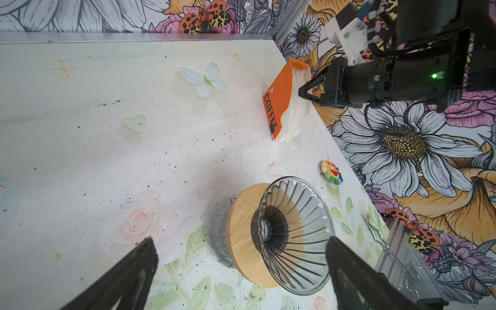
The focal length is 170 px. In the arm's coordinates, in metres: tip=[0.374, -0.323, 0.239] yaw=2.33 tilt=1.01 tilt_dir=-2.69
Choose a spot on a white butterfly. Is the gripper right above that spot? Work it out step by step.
White butterfly: at (210, 80)
Spot straight below the gripper: (178, 246)
Error right in the image ~ 0.022 m
Error up in the image ~ 0.337 m
Image right, in the arm's axes = (cos(yaw), sin(yaw)) = (cos(2.33), sin(2.33)) = (-0.688, 0.725)
Image up, in the arm's axes = (-sin(yaw), cos(yaw)) = (-0.725, -0.688)
Move = error right * image right + error up * image up = 0.022 * (-0.688, 0.725) + 0.337 * (-0.725, -0.688) = (-0.259, -0.216) m
Target = tip + move = (0.374, -0.323) + (-0.259, -0.216) = (0.115, -0.539) m
Length of the move = sqrt((-0.259)**2 + (-0.216)**2) = 0.337 m
Lined up (within 0.02 m)? 0.337 >= 0.02, so no
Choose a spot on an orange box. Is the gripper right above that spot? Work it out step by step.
Orange box: at (278, 95)
Spot straight below the gripper: (178, 246)
Error right in the image ~ 0.172 m
Error up in the image ~ 0.300 m
Image right, in the arm's axes = (cos(yaw), sin(yaw)) = (cos(2.33), sin(2.33)) = (-0.688, 0.725)
Image up, in the arm's axes = (-sin(yaw), cos(yaw)) = (-0.725, -0.688)
Move = error right * image right + error up * image up = 0.172 * (-0.688, 0.725) + 0.300 * (-0.725, -0.688) = (-0.336, -0.082) m
Target = tip + move = (0.374, -0.323) + (-0.336, -0.082) = (0.038, -0.405) m
Length of the move = sqrt((-0.336)**2 + (-0.082)**2) = 0.346 m
Lined up (within 0.02 m)? 0.346 >= 0.02, so no
